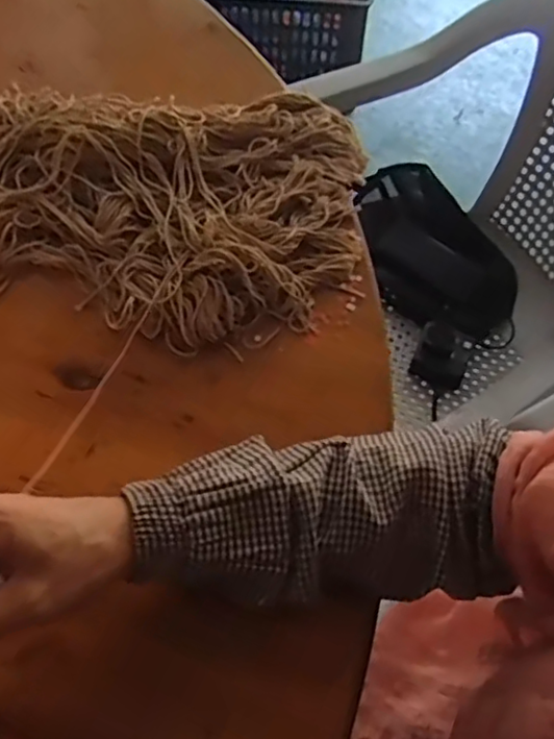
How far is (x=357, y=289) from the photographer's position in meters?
0.53

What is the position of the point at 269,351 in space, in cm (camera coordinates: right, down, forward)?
(-0.6, -1.3, 49.9)

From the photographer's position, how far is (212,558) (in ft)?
1.18

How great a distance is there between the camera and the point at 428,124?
1665 millimetres

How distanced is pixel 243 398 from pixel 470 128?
145.8 centimetres

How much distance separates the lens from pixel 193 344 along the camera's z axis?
492 mm

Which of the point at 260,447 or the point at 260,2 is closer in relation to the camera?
the point at 260,447

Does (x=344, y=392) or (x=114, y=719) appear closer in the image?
(x=114, y=719)

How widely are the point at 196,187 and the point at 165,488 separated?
274 mm

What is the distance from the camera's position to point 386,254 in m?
1.00

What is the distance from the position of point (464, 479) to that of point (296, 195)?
28.1cm

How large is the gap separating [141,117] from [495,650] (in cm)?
48.7

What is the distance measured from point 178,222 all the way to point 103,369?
12.8 centimetres

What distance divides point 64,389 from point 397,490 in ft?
0.82

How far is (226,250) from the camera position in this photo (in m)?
0.49

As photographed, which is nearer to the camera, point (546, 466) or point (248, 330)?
point (546, 466)

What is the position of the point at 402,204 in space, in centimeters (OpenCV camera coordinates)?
(19.2, -25.2, 101.3)

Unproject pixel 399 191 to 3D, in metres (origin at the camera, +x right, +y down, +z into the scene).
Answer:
(0.188, -0.273, 1.014)

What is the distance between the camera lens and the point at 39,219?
528mm

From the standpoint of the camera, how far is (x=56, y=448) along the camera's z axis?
463mm

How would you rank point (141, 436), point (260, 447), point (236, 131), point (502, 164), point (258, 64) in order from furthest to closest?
point (502, 164)
point (258, 64)
point (236, 131)
point (141, 436)
point (260, 447)

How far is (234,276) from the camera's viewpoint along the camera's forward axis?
19.63 inches

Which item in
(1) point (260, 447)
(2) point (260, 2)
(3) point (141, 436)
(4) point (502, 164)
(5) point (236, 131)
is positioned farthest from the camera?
(2) point (260, 2)
